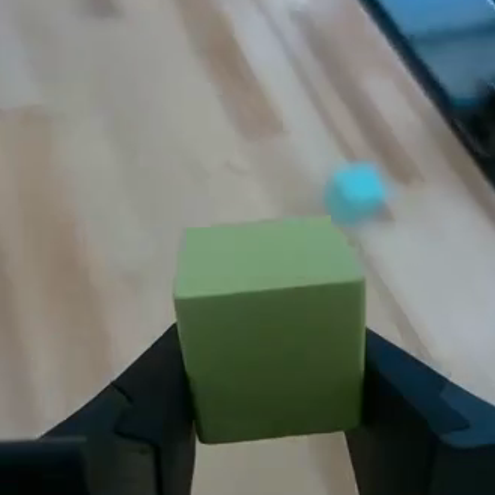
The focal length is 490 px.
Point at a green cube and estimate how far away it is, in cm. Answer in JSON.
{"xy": [268, 286], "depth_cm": 8.0}
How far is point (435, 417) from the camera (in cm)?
6.4
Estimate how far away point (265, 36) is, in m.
0.443
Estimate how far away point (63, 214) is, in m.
0.332
